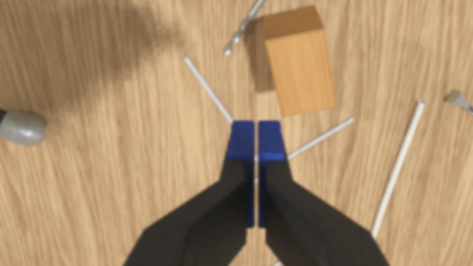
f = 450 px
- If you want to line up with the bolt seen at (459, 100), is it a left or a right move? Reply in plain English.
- In the photo, the bolt seen at (459, 100) is found to the right of the gripper.
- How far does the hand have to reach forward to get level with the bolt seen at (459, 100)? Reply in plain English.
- For the fingertips to be even with the bolt seen at (459, 100), the arm must advance 19.0 cm.
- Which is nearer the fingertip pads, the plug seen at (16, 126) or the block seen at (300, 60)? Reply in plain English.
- Looking at the plug seen at (16, 126) and the block seen at (300, 60), the one closer to the robot's fingers is the block.
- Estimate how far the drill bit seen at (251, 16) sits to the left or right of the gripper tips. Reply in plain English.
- Taken left-right from the claw, the drill bit seen at (251, 16) is located 0.3 cm left.
